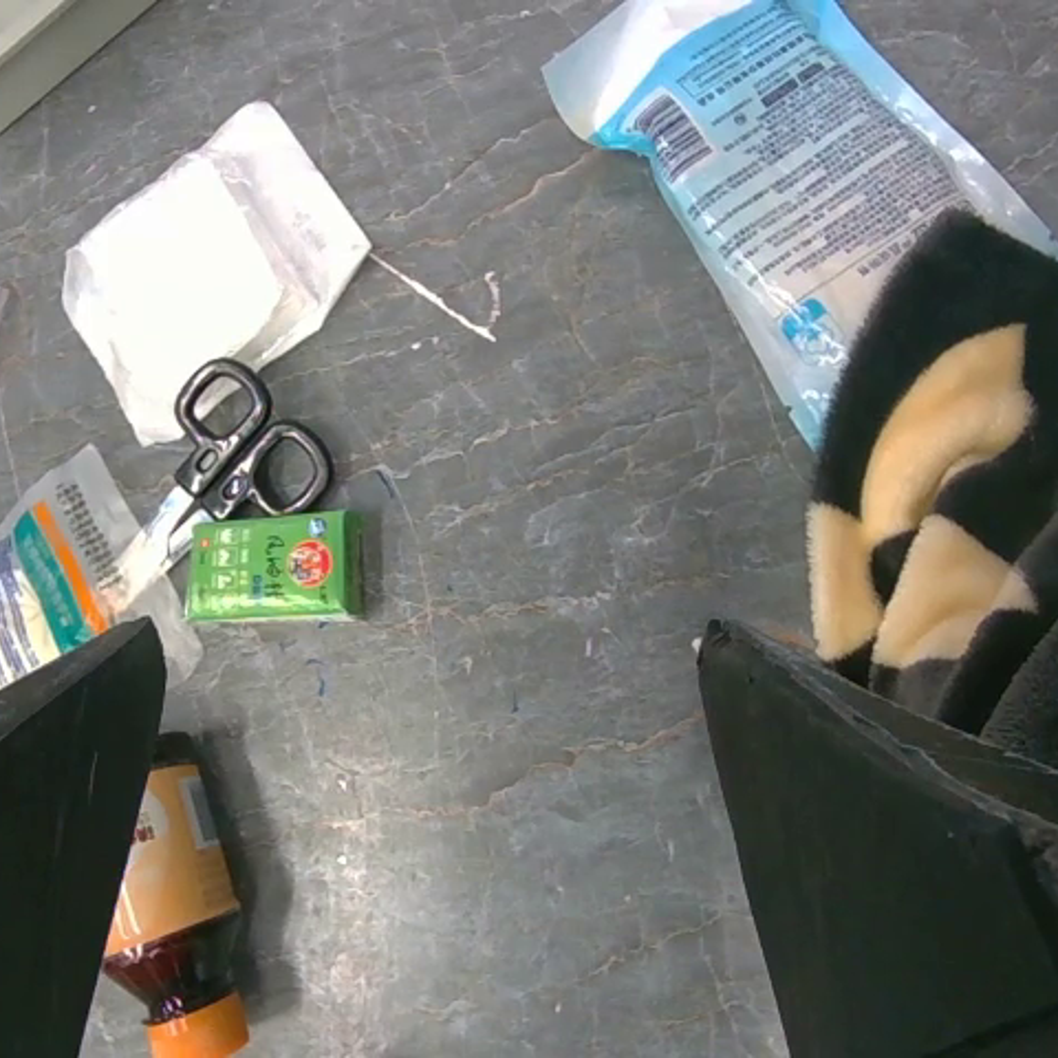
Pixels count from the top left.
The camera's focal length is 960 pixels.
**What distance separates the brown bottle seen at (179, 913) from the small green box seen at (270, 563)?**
110 millimeters

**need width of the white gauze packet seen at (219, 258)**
109 millimeters

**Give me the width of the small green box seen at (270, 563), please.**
33 millimeters

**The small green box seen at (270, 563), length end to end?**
58 millimeters

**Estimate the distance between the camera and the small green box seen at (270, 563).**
314 millimeters

